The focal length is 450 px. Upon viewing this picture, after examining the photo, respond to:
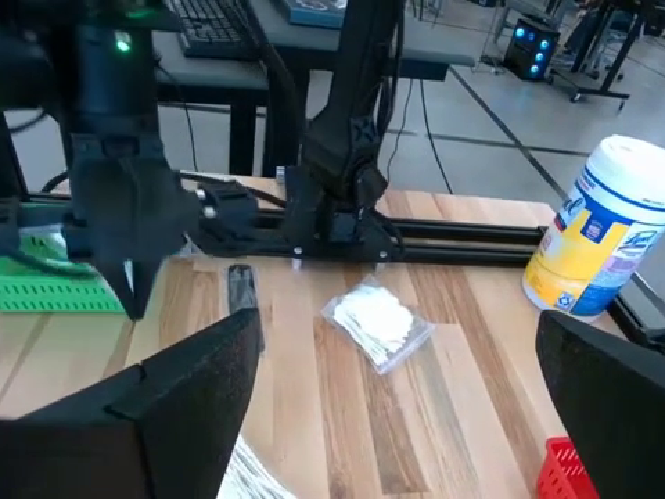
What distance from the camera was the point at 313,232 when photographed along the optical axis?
566mm

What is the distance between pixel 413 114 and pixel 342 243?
119.55 inches

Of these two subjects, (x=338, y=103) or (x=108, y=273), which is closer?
(x=108, y=273)

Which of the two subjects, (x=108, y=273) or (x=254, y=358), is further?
(x=108, y=273)

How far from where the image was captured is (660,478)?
2.61 inches

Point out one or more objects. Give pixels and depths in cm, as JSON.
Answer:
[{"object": "green basket", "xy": [28, 283], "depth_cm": 41.1}, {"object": "dark tube", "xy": [243, 289], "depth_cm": 51.2}, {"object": "white packet", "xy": [374, 323], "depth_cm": 47.9}, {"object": "jar", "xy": [614, 226], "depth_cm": 46.2}]

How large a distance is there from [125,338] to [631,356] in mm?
447

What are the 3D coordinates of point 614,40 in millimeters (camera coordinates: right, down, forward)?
(2966, -2194, 4538)

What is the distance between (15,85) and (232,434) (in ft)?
0.737

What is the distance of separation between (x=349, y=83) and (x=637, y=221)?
12.99 inches

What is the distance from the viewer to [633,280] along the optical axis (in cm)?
213.2

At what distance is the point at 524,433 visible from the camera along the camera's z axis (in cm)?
42.4

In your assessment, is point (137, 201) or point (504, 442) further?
point (504, 442)

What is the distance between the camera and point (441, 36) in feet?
3.294

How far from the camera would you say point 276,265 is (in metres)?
0.553

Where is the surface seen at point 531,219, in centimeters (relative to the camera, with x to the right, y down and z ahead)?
(32.9, -4.9, 72.6)

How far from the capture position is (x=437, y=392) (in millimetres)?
445

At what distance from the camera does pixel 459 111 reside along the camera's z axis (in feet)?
11.714
